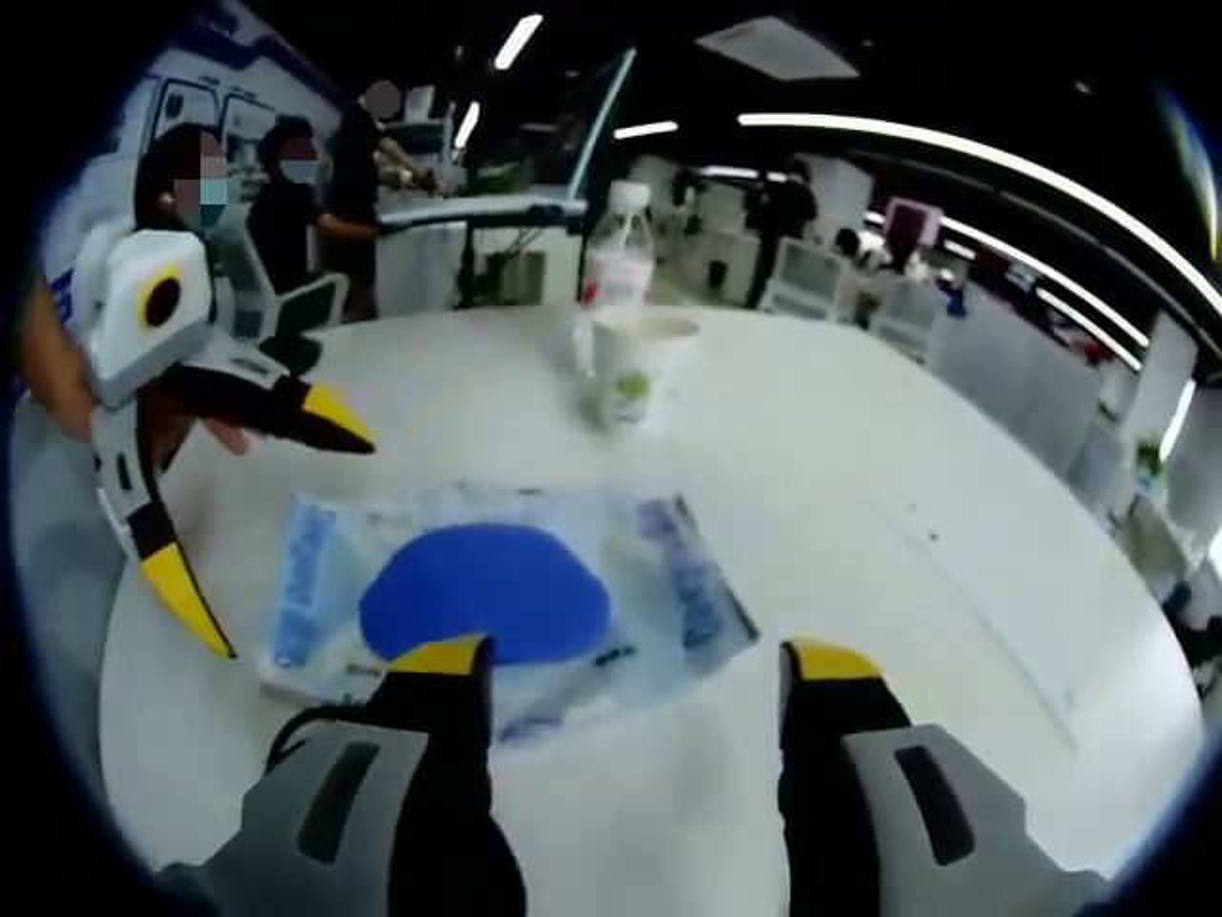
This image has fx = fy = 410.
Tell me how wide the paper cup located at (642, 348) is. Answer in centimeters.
5.8

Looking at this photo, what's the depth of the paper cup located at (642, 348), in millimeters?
246

